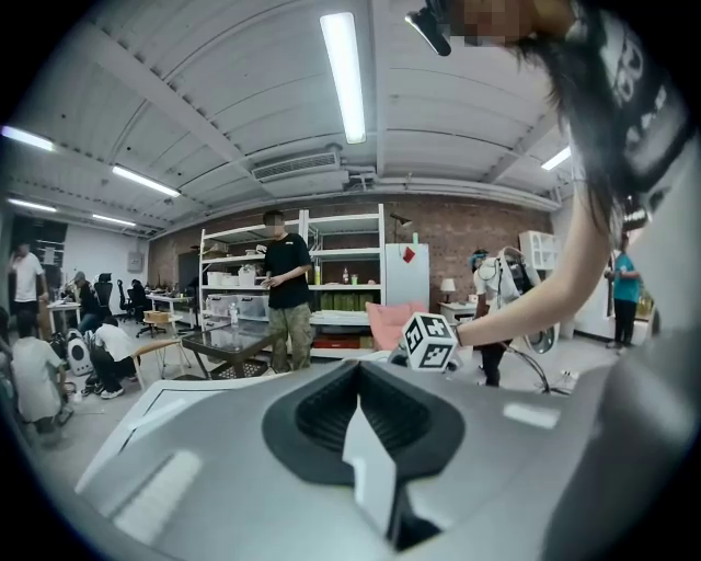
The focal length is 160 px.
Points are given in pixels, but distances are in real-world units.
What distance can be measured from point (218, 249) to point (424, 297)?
349.7 centimetres

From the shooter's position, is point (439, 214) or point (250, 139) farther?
point (439, 214)

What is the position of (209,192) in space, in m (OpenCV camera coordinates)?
(-3.060, -1.855, 2.609)

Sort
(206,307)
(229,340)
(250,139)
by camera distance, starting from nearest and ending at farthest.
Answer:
(229,340), (250,139), (206,307)

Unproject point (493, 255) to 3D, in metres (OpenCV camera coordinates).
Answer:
(2.516, -0.424, 2.444)

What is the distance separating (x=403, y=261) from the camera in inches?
78.81

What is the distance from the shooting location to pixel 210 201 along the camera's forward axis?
2.964 meters

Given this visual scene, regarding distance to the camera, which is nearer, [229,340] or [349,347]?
[229,340]

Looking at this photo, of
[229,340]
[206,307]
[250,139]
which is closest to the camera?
[229,340]

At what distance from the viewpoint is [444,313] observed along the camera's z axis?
2.321 m

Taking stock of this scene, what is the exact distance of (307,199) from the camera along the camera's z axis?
2832 millimetres

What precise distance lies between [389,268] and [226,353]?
71.60 inches

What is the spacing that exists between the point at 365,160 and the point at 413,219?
126.0 cm

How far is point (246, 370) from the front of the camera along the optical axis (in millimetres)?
1247

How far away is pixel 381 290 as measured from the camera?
6.457ft

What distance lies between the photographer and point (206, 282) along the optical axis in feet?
8.634

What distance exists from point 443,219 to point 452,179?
94.0 cm

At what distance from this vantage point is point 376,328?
4.867 ft

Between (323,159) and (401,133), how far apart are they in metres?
1.106

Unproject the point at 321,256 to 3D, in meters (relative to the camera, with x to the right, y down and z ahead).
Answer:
(-0.469, -0.326, 2.362)

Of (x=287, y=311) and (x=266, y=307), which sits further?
(x=266, y=307)

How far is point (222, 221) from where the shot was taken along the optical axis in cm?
311.3

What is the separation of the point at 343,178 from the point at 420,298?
6.789 ft
